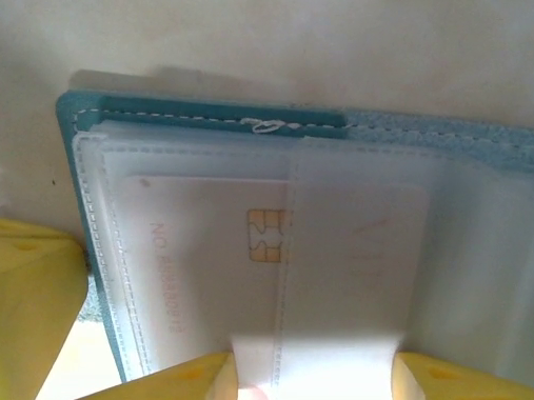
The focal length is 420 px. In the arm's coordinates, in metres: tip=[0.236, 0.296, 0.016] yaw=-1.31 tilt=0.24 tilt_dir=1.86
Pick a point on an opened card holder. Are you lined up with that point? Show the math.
Opened card holder: at (188, 116)
Going straight down, the gripper lands at: (316, 371)
Error right in the picture ~ -0.023 m
Error up in the picture ~ 0.057 m
Picture right, in the arm's axes = (cos(yaw), sin(yaw)) = (cos(-1.31), sin(-1.31)) = (0.258, -0.966)
Picture up, in the arm's axes = (-sin(yaw), cos(yaw)) = (0.966, 0.258)
Move = error right * picture right + error up * picture up = -0.023 * (0.258, -0.966) + 0.057 * (0.966, 0.258) = (0.049, 0.037) m
Target = tip + move = (0.236, 0.296) + (0.049, 0.037) = (0.285, 0.333) m
Distance to move = sqrt(0.049**2 + 0.037**2) = 0.061 m
Lined up (within 0.02 m)? 0.061 >= 0.02, so no
